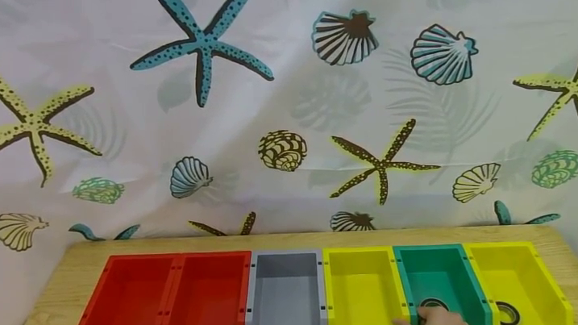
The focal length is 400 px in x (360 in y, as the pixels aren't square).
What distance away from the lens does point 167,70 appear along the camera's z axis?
1.918 feet

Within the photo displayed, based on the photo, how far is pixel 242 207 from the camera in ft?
2.58

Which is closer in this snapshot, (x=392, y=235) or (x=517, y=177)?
(x=517, y=177)

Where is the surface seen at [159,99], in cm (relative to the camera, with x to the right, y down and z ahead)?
(-19.5, -10.6, 62.1)

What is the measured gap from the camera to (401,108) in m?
0.62

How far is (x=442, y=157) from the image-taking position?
687 millimetres

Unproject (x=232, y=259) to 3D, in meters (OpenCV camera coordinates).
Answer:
(-0.095, 0.183, 0.694)

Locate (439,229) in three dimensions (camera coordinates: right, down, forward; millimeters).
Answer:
(310, 153, 820)

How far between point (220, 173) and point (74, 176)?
0.24 meters

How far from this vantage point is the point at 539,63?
57.3 centimetres

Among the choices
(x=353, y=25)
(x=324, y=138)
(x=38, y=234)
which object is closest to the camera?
(x=353, y=25)

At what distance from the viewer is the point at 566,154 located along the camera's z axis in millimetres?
697

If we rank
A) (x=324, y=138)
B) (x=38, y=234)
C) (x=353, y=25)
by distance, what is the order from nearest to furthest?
(x=353, y=25) < (x=324, y=138) < (x=38, y=234)

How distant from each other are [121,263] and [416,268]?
1.639 feet

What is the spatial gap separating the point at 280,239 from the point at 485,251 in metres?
0.39

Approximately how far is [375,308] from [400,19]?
51.2 centimetres

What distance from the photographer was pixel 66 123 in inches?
25.32

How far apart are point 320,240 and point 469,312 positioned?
0.982ft

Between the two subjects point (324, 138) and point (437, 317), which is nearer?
point (437, 317)

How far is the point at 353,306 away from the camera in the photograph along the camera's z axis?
69.6 centimetres

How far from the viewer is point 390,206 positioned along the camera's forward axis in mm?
773

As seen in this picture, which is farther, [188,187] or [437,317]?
[188,187]

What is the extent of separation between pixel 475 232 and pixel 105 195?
2.385ft
